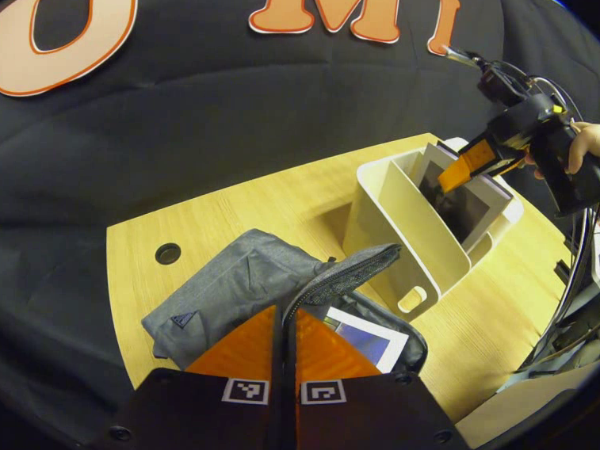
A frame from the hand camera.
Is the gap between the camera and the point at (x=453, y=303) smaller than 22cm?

No.

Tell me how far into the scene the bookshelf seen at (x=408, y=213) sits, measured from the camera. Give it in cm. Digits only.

42.9

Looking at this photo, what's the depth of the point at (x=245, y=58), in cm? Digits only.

32.6

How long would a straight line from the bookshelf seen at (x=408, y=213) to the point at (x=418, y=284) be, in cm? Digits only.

15.9

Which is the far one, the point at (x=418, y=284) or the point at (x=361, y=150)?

point at (x=361, y=150)

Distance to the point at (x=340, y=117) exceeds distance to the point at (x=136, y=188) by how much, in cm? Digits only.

12.2

